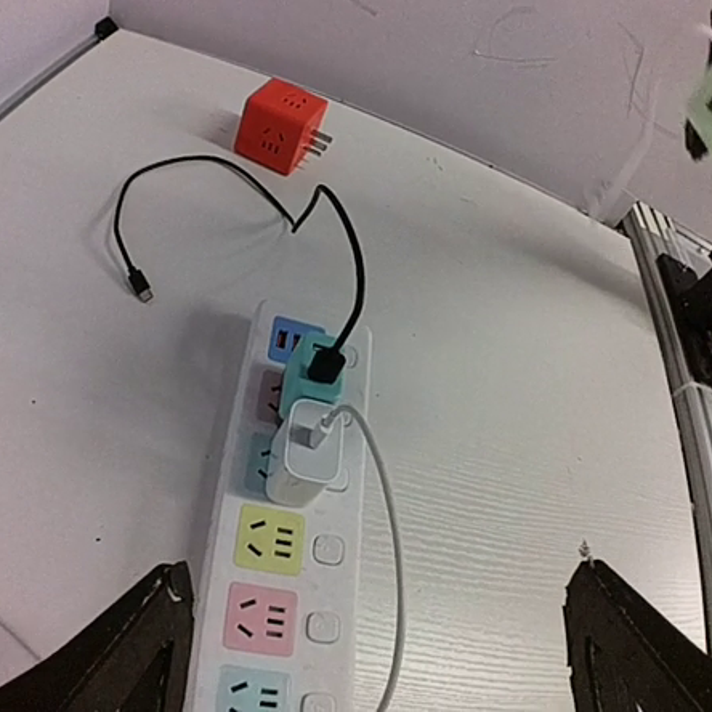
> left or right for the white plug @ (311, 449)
left
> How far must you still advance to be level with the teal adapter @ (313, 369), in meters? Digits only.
0.167
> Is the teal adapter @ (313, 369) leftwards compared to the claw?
yes
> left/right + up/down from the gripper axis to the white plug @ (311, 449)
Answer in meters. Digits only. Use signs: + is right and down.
(-0.032, 0.075)
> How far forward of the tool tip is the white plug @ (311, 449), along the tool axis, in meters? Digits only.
0.138
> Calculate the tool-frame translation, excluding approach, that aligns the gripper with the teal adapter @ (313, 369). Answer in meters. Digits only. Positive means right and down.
(-0.033, 0.048)
